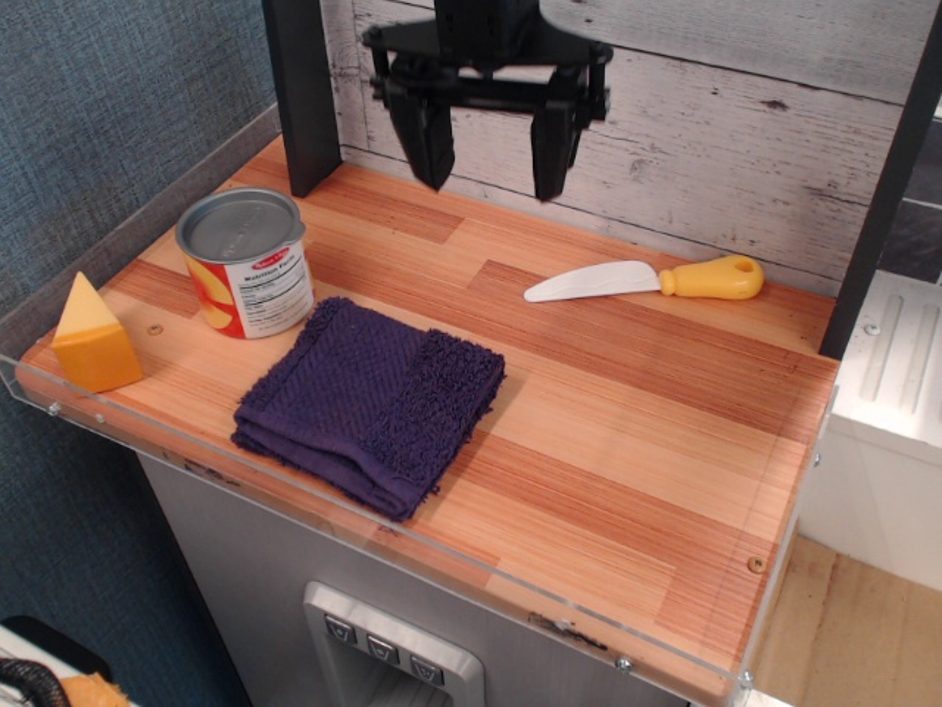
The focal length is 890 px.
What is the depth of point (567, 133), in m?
0.358
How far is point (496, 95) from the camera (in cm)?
36.5
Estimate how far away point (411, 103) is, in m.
0.369
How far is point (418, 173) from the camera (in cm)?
39.9
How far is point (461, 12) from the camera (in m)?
0.335
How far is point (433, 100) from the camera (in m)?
0.377
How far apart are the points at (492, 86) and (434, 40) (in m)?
0.029
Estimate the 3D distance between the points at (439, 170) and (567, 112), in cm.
7.6
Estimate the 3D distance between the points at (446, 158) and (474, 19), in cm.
8.6
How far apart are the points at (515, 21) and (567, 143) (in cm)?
5.1
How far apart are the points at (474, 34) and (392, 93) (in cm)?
4.7
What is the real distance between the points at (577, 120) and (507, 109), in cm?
3.0
